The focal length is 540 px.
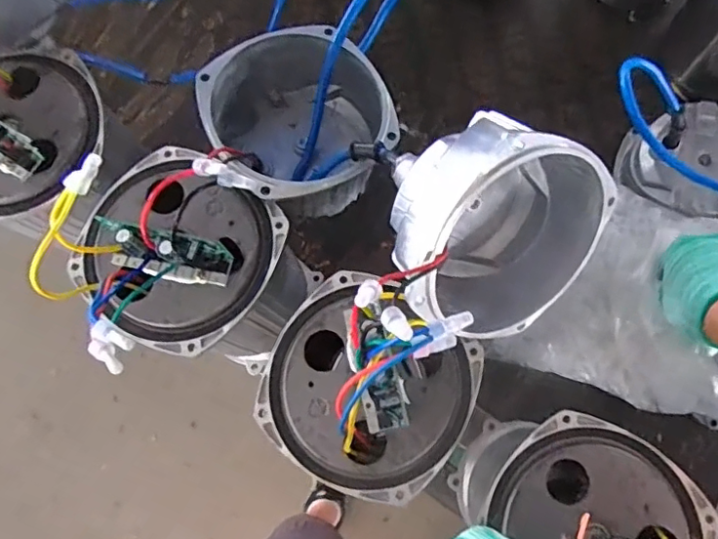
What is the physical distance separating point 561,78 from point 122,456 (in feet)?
4.395

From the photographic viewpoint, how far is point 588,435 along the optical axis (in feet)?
1.086

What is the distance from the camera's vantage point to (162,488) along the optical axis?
54.57 inches

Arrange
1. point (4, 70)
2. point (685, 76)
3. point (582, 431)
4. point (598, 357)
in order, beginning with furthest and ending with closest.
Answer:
point (685, 76), point (598, 357), point (4, 70), point (582, 431)

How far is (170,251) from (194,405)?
3.626 feet

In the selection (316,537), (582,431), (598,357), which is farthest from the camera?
(316,537)

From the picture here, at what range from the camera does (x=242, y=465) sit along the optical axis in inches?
51.53

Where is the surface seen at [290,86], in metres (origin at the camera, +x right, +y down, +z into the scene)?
(-0.060, -0.163, 0.493)

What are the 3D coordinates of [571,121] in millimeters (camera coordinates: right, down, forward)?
(260, -180, 647)

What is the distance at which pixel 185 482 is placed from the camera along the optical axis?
1.360 m

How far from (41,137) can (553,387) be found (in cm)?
50.8

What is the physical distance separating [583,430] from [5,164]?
0.437 metres

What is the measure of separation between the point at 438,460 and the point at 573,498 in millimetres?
85

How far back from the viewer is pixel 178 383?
137.0 cm

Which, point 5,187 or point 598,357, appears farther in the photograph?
point 598,357

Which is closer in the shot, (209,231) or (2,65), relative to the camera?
(209,231)

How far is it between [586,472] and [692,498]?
67 millimetres

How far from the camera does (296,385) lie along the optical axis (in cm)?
35.7

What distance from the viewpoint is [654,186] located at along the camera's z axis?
21.15 inches

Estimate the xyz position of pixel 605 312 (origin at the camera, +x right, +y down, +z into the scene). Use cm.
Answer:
(23.8, 4.2, 50.5)

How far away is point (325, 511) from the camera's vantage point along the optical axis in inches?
47.24

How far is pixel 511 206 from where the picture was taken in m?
0.395
